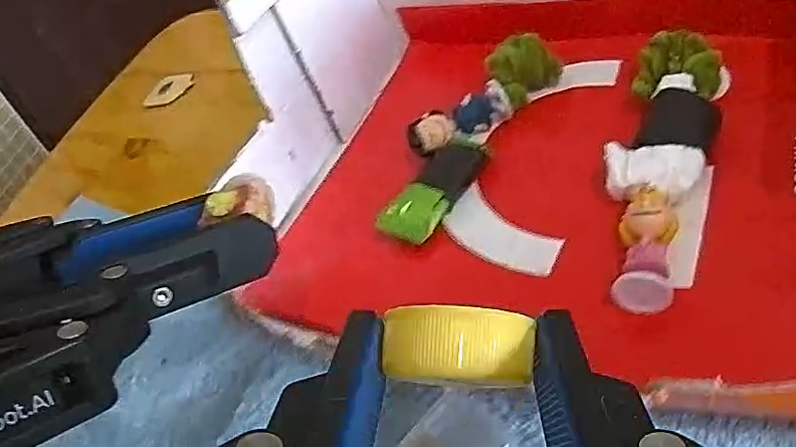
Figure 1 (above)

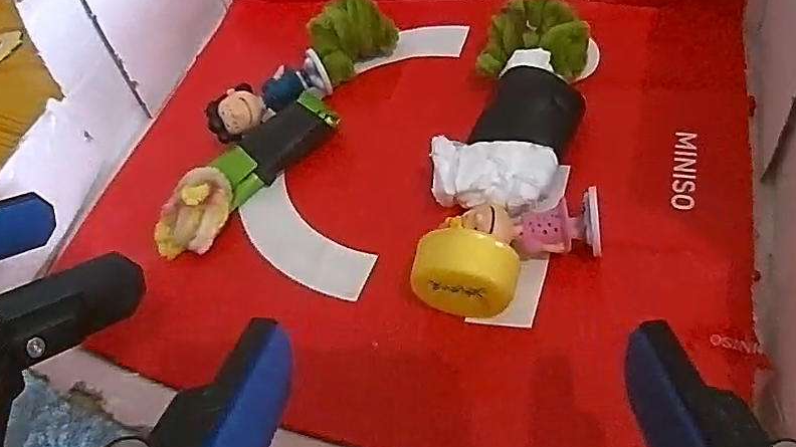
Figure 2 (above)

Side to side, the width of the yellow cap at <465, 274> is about 1.2 inches.
